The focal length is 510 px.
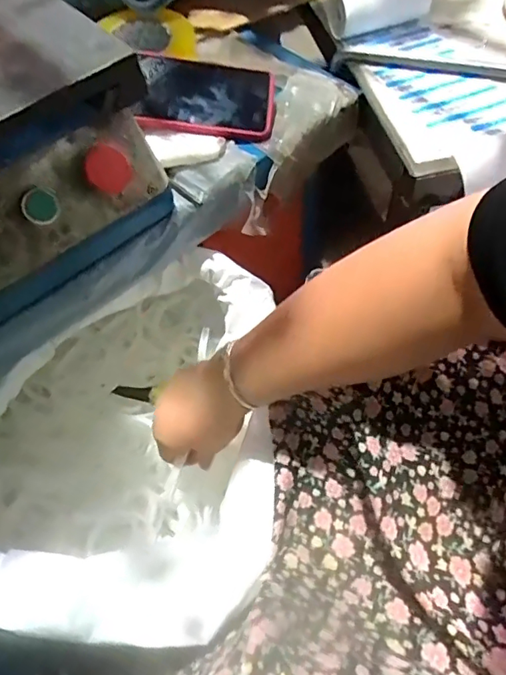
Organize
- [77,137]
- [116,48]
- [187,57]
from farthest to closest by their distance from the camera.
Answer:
[187,57] → [77,137] → [116,48]

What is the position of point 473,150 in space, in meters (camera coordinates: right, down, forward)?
(0.220, -0.186, 0.504)

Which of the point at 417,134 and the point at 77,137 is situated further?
the point at 417,134

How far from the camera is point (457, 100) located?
0.542 meters

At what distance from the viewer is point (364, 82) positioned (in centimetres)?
58.6

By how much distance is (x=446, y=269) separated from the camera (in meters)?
0.280

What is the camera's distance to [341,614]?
0.365 metres

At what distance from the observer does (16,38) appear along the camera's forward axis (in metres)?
0.393

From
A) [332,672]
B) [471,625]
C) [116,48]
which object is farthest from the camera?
[116,48]

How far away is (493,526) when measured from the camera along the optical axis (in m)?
0.383

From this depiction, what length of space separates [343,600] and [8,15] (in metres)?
0.537

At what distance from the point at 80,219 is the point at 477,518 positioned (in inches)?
16.17

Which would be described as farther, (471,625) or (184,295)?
(184,295)

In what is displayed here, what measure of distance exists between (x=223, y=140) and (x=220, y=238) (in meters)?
0.113

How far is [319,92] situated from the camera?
0.581m

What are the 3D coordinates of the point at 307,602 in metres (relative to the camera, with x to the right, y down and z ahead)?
(0.040, 0.191, 0.366)

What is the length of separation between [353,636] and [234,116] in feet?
1.626

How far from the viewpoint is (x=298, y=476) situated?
1.474 ft

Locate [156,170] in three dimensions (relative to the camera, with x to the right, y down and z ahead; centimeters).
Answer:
(-9.0, -15.6, 47.3)

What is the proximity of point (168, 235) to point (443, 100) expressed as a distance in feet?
1.081

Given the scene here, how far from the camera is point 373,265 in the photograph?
12.55 inches

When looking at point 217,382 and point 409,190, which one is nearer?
point 217,382

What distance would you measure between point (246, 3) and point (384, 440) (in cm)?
63.1
